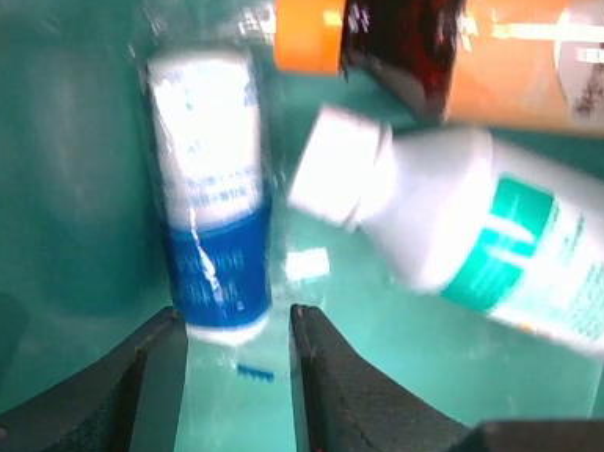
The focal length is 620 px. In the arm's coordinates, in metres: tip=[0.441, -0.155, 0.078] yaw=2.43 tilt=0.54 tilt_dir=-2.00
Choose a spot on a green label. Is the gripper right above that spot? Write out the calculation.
Green label: at (523, 211)
Going straight down, the gripper lands at: (256, 271)
Offset right in the picture ≈ 0.064 m
Offset up in the picture ≈ 0.026 m
Picture right, in the arm's axes = (cos(yaw), sin(yaw)) = (cos(2.43), sin(2.43)) = (-0.757, 0.653)
Picture up, in the arm's axes = (-sin(yaw), cos(yaw)) = (-0.653, -0.757)
Move = offset right × picture right + offset up × picture up = 0.064 × (-0.757, 0.653) + 0.026 × (-0.653, -0.757) = (-0.065, 0.022) m
Target = tip + move = (0.441, -0.155) + (-0.065, 0.022) = (0.376, -0.133) m
Length of the move = √((-0.065)² + 0.022²) = 0.069 m
Lined up (within 0.02 m)? 0.069 ≥ 0.02, so no
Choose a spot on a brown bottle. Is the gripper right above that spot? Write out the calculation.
Brown bottle: at (545, 30)
Going straight down, the gripper lands at: (256, 271)
Offset right in the picture ≈ 0.063 m
Offset up in the picture ≈ 0.066 m
Picture right, in the arm's axes = (cos(yaw), sin(yaw)) = (cos(2.43), sin(2.43)) = (-0.757, 0.653)
Picture up, in the arm's axes = (-sin(yaw), cos(yaw)) = (-0.653, -0.757)
Move = offset right × picture right + offset up × picture up = 0.063 × (-0.757, 0.653) + 0.066 × (-0.653, -0.757) = (-0.091, -0.009) m
Target = tip + move = (0.441, -0.155) + (-0.091, -0.009) = (0.350, -0.164) m
Length of the move = √((-0.091)² + (-0.009)²) = 0.091 m
Lined up (within 0.02 m)? 0.091 ≥ 0.02, so no
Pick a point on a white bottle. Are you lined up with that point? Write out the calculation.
White bottle: at (485, 225)
Going straight down, the gripper lands at: (256, 271)
Offset right in the picture ≈ 0.056 m
Offset up in the picture ≈ 0.023 m
Picture right, in the arm's axes = (cos(yaw), sin(yaw)) = (cos(2.43), sin(2.43)) = (-0.757, 0.653)
Picture up, in the arm's axes = (-sin(yaw), cos(yaw)) = (-0.653, -0.757)
Move = offset right × picture right + offset up × picture up = 0.056 × (-0.757, 0.653) + 0.023 × (-0.653, -0.757) = (-0.057, 0.019) m
Target = tip + move = (0.441, -0.155) + (-0.057, 0.019) = (0.384, -0.136) m
Length of the move = √((-0.057)² + 0.019²) = 0.060 m
Lined up (within 0.02 m)? 0.060 ≥ 0.02, so no
